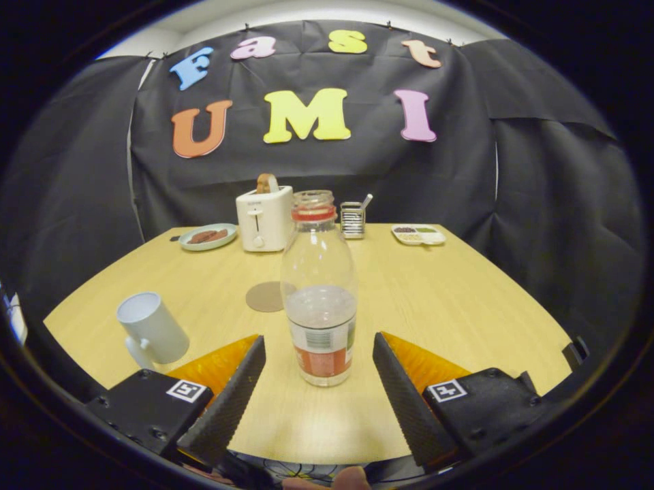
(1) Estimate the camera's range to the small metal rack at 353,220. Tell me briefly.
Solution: 0.629 metres or so.
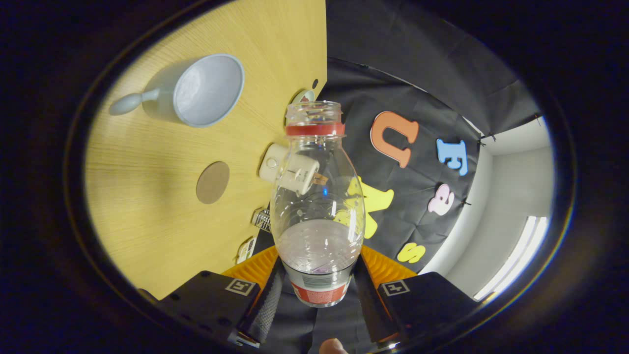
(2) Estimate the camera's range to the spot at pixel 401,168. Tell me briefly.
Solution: 0.841 metres or so.
